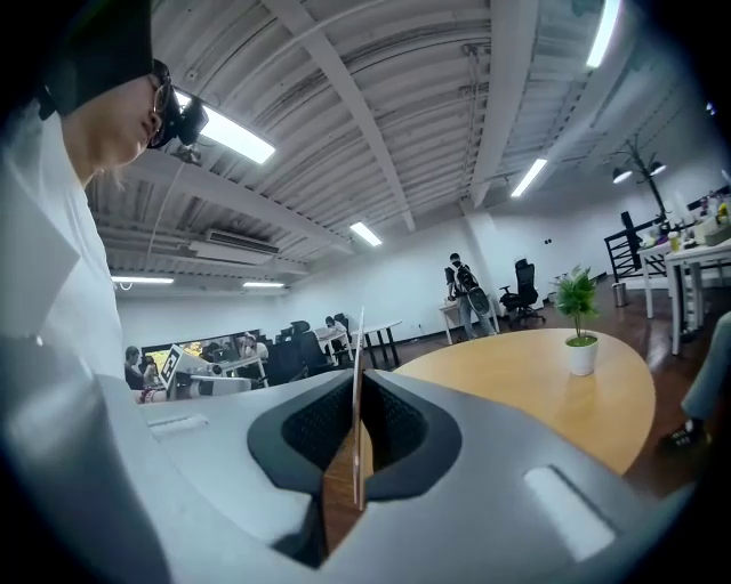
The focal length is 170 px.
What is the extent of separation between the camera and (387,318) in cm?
489.8

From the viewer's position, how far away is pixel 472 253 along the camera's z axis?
4.067 m

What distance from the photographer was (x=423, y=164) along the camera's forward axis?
254.4 cm

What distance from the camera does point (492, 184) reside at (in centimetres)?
334.9

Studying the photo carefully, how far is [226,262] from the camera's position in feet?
11.055

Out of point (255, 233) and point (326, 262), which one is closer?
point (255, 233)

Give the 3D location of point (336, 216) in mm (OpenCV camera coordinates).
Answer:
(-600, -1605, 3593)

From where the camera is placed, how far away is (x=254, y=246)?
3.102 meters

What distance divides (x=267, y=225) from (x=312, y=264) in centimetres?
281.9

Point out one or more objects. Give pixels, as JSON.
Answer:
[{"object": "card stand", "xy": [358, 387]}]

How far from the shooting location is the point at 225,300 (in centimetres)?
483.6

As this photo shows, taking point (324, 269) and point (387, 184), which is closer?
point (387, 184)

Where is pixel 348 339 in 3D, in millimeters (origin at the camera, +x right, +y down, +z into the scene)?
(-447, 1505, 5069)

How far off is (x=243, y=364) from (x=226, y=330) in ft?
9.698

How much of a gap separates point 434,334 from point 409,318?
2.642 ft

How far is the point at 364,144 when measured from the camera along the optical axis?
1925 millimetres

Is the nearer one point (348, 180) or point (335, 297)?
point (348, 180)

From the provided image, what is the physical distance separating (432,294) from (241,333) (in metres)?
6.252
